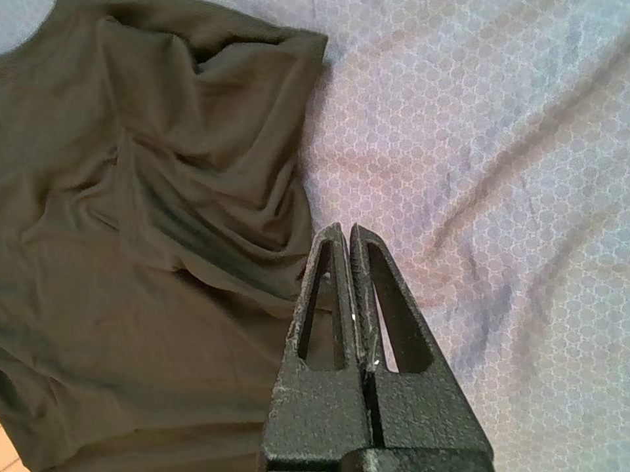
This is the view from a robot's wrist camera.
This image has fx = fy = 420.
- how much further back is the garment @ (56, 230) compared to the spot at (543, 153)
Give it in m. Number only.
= 0.137
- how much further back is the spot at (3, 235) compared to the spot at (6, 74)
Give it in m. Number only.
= 0.061
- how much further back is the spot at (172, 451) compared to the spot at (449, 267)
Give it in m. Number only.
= 0.117
